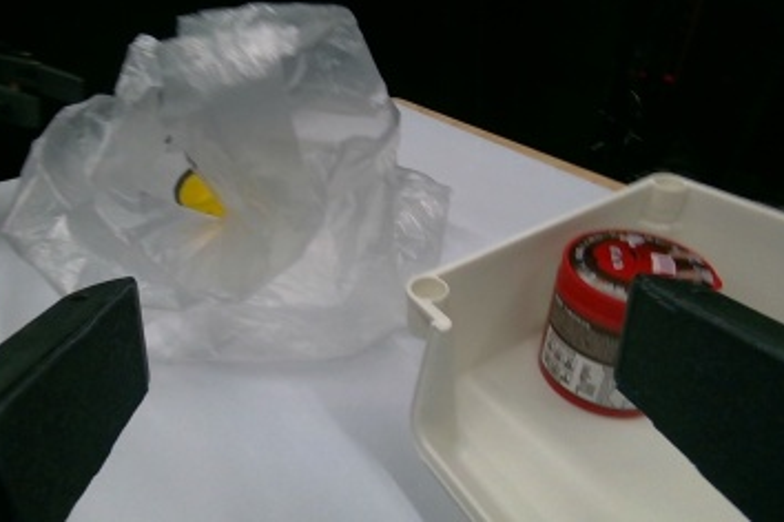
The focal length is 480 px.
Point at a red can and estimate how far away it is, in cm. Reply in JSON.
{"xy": [607, 321], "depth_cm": 21.6}
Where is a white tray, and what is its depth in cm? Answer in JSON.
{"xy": [486, 432], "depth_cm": 24.3}
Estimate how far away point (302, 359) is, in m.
0.290
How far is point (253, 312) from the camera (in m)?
0.278
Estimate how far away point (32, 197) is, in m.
0.332
